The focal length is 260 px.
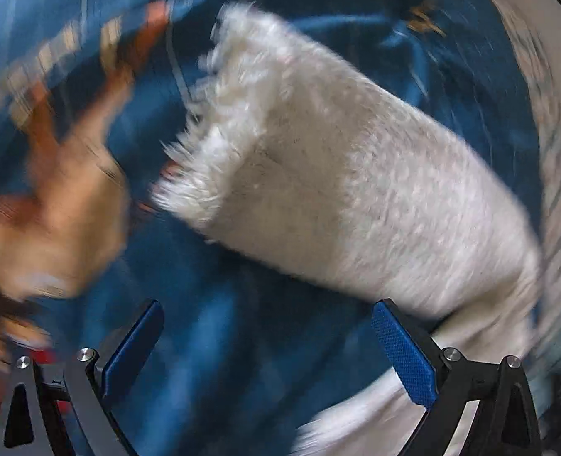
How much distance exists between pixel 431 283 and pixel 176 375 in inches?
6.30

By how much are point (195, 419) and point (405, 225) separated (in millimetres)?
157

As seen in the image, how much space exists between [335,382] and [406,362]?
72 millimetres

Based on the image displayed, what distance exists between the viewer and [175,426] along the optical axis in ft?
0.323

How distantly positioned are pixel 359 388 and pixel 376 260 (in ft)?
0.301

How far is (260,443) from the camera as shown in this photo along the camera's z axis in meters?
0.119

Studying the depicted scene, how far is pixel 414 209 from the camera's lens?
0.129m

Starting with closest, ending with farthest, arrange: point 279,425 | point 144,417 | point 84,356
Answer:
point 84,356
point 144,417
point 279,425

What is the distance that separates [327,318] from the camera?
0.127m

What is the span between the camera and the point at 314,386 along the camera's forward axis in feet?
0.418

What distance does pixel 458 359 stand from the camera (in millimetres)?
62

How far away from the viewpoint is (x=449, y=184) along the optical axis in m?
0.139

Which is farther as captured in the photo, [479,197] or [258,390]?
[479,197]

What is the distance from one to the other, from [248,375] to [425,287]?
12.0 centimetres

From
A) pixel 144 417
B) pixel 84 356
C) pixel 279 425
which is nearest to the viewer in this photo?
pixel 84 356

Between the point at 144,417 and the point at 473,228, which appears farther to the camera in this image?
the point at 473,228

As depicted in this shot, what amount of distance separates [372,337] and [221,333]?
0.298 ft

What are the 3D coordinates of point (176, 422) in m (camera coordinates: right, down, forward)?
(-0.055, 0.107, 0.099)

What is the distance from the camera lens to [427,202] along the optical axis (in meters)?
0.133

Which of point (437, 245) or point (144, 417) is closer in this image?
point (144, 417)

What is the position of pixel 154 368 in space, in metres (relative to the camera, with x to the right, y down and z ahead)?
(-0.061, 0.070, 0.100)

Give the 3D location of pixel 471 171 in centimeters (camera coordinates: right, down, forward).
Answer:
(14.2, -4.1, 14.5)

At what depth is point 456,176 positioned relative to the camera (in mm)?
142
